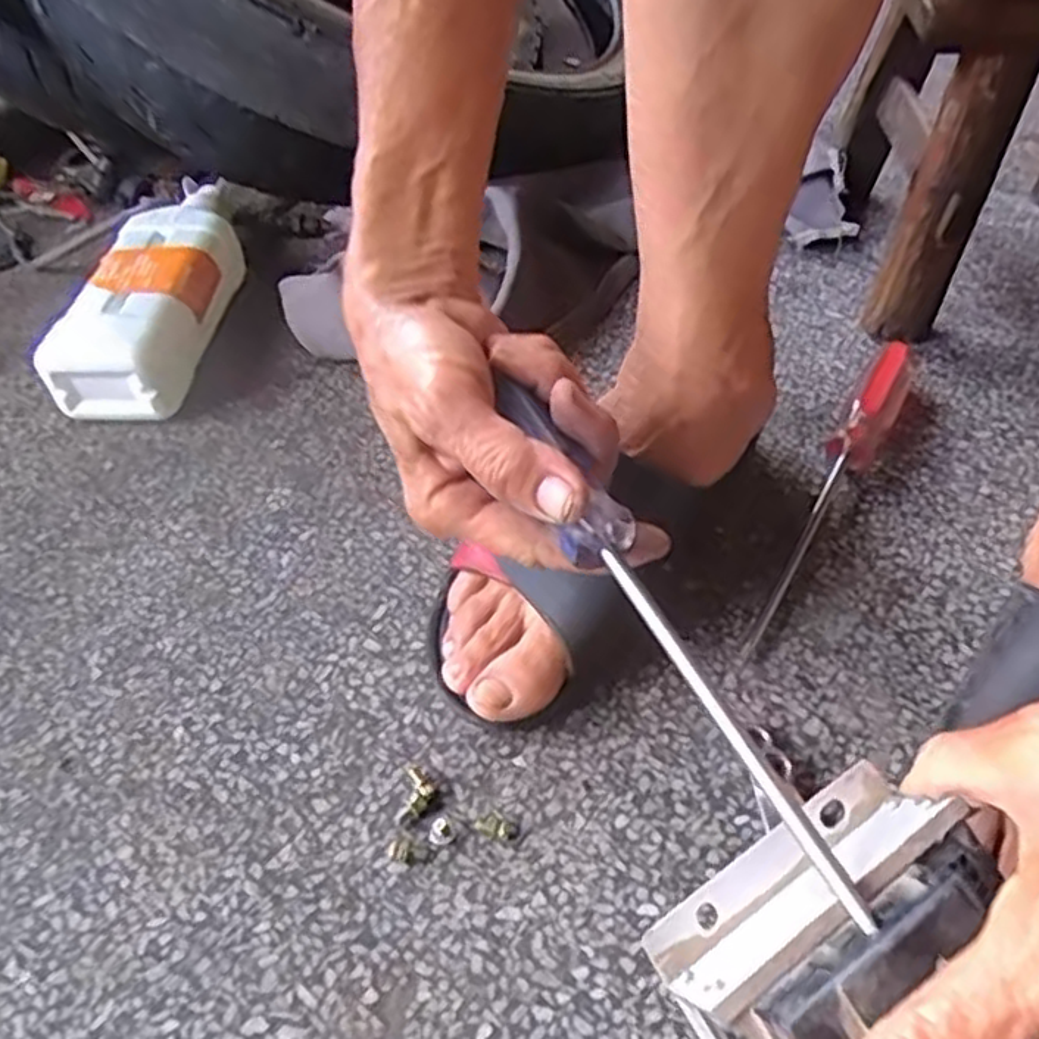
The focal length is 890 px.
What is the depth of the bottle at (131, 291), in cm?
57.9
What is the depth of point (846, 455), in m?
0.45
